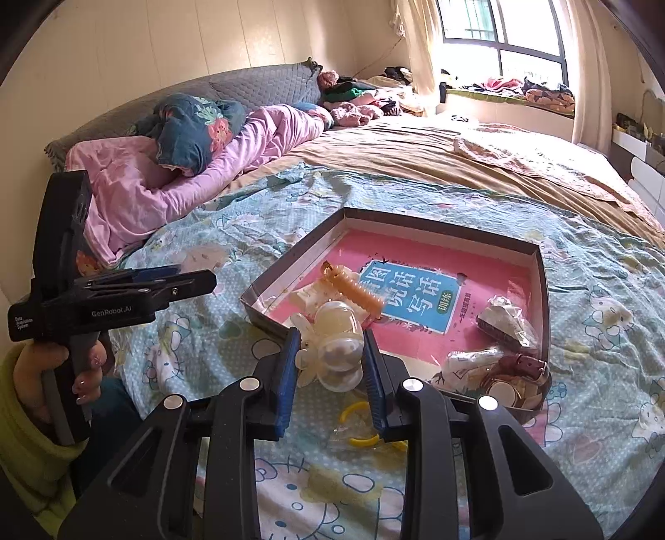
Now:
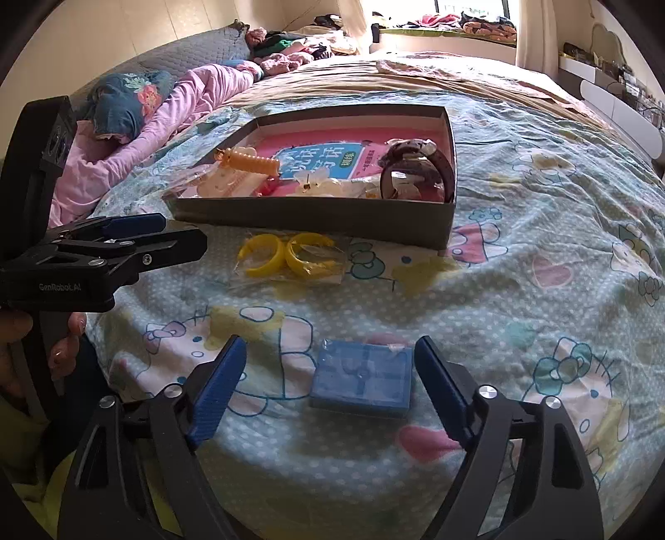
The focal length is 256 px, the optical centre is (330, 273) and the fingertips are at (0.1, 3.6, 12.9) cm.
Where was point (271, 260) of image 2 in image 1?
[374, 436]
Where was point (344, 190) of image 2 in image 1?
[448, 363]
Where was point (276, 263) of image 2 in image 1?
[378, 439]
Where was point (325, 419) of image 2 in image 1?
out of view
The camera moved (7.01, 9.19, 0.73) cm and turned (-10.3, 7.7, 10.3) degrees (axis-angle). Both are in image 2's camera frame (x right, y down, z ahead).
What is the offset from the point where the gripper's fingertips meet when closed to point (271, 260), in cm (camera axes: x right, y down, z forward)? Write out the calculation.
Same point in image 1: (374, 436)
Lens distortion: too large to triangulate
Depth ≈ 17.3 cm
Right of the camera = (x − centre x) × depth ÷ focal length = (271 − 330) × 17.3 ÷ 256 = -4.0 cm
Down from the camera = (y − centre y) × depth ÷ focal length = (260 − 273) × 17.3 ÷ 256 = -0.9 cm
From the fingertips = (right, down, depth) − fingertips = (-4.0, -0.9, 17.3) − (0.1, 3.6, 12.9) = (-4.1, -4.5, 4.4) cm
Would closing now pinch that exact spot? no
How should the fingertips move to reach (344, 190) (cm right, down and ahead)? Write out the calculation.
Same point in image 1: (448, 363)
Lens distortion: too large to triangulate
Depth ≈ 19.5 cm
Right of the camera ≈ 1.1 cm
Down from the camera ≈ -6.6 cm
From the fingertips = (right, down, depth) − fingertips = (1.1, -6.6, 19.5) − (0.1, 3.6, 12.9) = (1.0, -10.2, 6.6) cm
Would closing now pinch that exact spot? no
